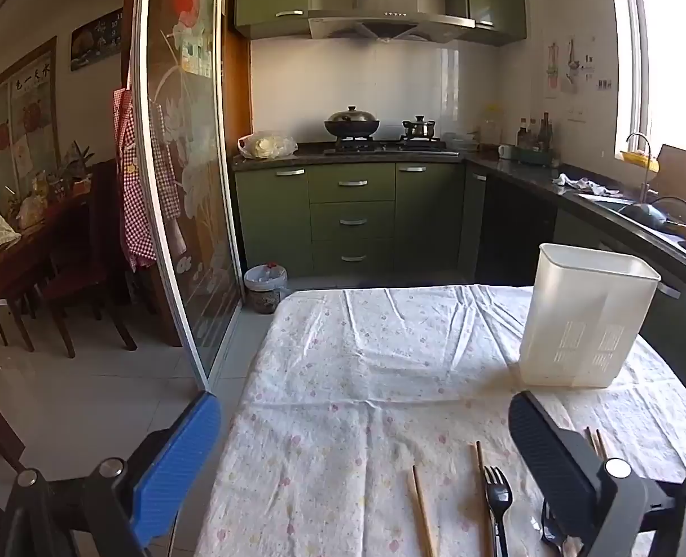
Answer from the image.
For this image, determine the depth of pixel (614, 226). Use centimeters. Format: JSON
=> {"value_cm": 71.2}
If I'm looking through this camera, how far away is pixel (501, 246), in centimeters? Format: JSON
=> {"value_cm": 144.8}
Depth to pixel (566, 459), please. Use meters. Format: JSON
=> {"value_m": 0.063}
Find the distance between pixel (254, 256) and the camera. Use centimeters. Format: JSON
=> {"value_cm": 200.3}
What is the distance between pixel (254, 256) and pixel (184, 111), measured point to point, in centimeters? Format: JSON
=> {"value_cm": 100.3}
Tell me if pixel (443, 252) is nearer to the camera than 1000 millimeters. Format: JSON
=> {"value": false}
